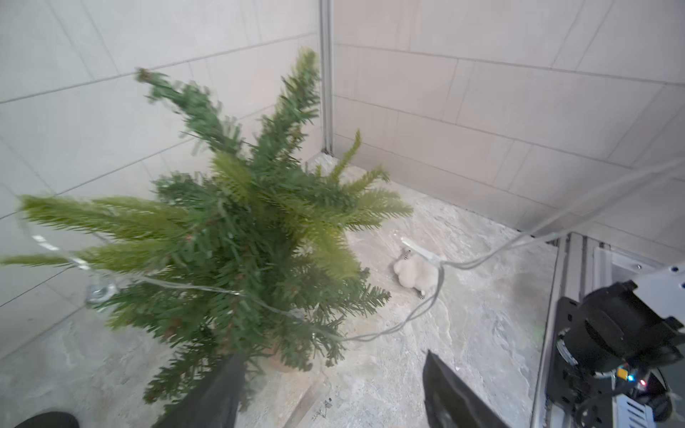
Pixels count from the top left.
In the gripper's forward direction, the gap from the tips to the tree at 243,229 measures 10.5 cm.
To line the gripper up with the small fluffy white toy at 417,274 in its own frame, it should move 17.1 cm right and 21.4 cm down.
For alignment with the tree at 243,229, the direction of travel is left.
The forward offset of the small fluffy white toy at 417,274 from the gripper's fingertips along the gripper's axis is 32.6 cm.
